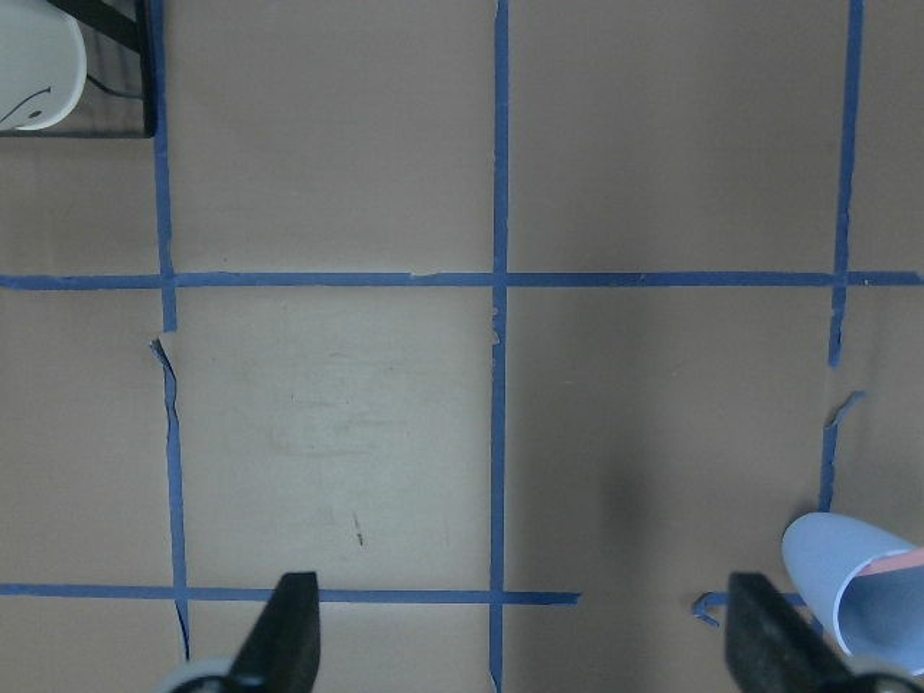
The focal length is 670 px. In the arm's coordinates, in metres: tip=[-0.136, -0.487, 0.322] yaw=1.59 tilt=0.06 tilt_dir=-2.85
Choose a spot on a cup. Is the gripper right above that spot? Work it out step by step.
Cup: pixel (851, 576)
Spot straight below the gripper: (494, 401)
Gap right in the image ≈ 0.203 m
Gap up in the image ≈ -0.093 m
Image right, in the arm's axes = (cos(yaw), sin(yaw)) = (cos(1.59), sin(1.59)) = (-0.019, 1.000)
Image up, in the arm's axes = (-sin(yaw), cos(yaw)) = (-1.000, -0.019)
Move = gap right × image right + gap up × image up = 0.203 × (-0.019, 1.000) + (-0.093) × (-1.000, -0.019) = (0.089, 0.205) m
New position = tip + move = (-0.136, -0.487) + (0.089, 0.205) = (-0.047, -0.282) m
Distance to move = √(0.089² + 0.205²) = 0.223 m
Lined up (within 0.02 m)? 0.223 ≥ 0.02, so no
